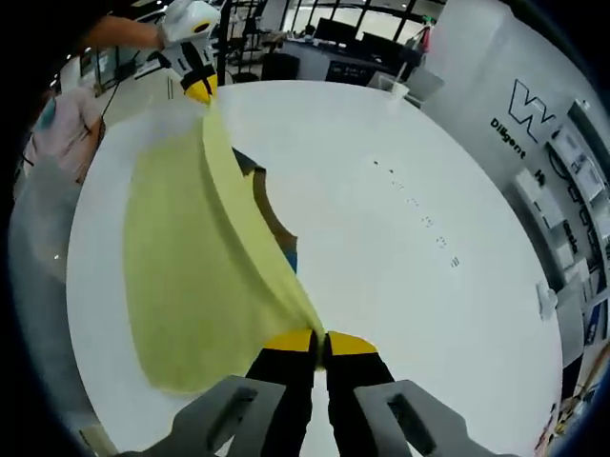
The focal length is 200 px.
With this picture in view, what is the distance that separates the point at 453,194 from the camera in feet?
1.228

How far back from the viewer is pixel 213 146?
0.839 ft

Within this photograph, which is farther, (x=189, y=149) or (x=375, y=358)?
(x=189, y=149)

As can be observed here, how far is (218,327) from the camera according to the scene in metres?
0.142

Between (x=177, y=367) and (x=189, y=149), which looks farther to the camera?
(x=189, y=149)

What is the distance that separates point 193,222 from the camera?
0.185 metres

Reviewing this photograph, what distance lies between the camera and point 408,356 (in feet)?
0.607

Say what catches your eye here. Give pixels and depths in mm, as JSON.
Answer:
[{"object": "dark template", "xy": [272, 214], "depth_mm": 237}]

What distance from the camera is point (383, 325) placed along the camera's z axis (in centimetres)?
20.0

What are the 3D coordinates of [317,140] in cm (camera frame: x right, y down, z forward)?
(0.2, -18.0, 34.1)

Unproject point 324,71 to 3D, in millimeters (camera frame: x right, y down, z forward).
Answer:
(79, -1673, 1517)

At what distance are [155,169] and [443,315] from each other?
46.0 cm

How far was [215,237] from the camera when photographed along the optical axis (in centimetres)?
18.0

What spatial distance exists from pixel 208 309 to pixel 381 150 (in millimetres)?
406

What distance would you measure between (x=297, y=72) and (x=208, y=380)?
8.765 feet

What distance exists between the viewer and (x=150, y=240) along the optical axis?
16.6 centimetres

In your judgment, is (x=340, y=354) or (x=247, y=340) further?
(x=247, y=340)

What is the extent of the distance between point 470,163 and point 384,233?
0.603 meters
